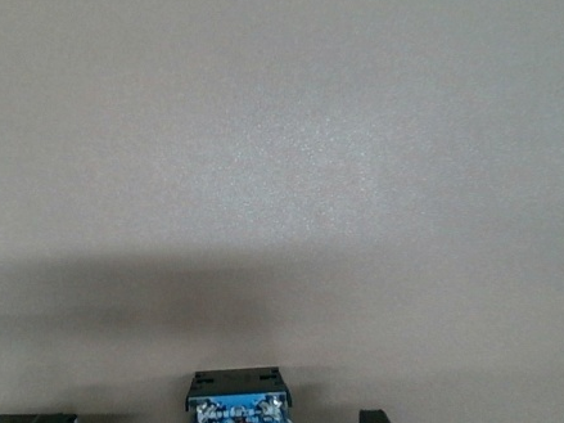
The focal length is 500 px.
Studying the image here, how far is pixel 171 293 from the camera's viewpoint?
0.614ft

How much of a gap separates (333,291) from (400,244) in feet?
0.103

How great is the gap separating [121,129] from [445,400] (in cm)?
16.4

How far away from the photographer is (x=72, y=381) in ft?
0.598

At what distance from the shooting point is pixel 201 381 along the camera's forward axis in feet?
0.587

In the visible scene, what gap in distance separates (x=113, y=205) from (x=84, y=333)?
0.166ft

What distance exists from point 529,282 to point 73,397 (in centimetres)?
18.3

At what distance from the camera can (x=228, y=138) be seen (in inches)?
7.50

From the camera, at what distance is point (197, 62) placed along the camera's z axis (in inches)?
7.48

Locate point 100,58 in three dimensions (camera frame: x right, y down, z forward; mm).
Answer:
(-69, -58, 187)

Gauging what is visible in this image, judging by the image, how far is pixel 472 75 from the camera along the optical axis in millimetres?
200

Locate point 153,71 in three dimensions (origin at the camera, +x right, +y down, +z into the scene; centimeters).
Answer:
(-4.9, -5.3, 18.8)

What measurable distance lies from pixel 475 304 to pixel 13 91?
19.6 centimetres

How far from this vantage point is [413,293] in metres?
0.195

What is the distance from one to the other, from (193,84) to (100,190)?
5.4cm

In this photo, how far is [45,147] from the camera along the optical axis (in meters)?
0.184

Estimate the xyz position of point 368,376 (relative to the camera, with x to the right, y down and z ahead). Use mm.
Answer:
(33, 64, 193)

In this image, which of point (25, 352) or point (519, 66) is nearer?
point (25, 352)

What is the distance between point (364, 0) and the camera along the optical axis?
196mm
